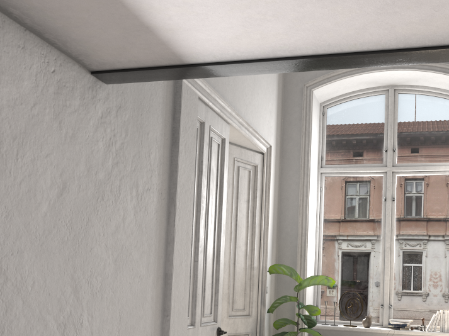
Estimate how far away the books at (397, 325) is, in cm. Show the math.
Opposite edges: (388, 324), (409, 325)
True size ≈ 24.4 cm
Apparent size = sqrt((409 - 388)^2 + (325 - 324)^2) = 21 px
Focal length ≈ 560 px
Depth = focal length * true size / apparent size = 560 * 24.4 / 21 = 650.7 cm
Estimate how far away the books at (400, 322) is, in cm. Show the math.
Opposite edges: (389, 321), (410, 322)
True size ≈ 24.1 cm
Apparent size = sqrt((410 - 389)^2 + (322 - 321)^2) = 21 px
Depth = focal length * true size / apparent size = 560 * 24.1 / 21 = 642.7 cm
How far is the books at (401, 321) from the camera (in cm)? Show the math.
Opposite edges: (388, 320), (412, 321)
True size ≈ 28.1 cm
Apparent size = sqrt((412 - 388)^2 + (321 - 320)^2) = 24 px
Depth = focal length * true size / apparent size = 560 * 28.1 / 24 = 655.7 cm
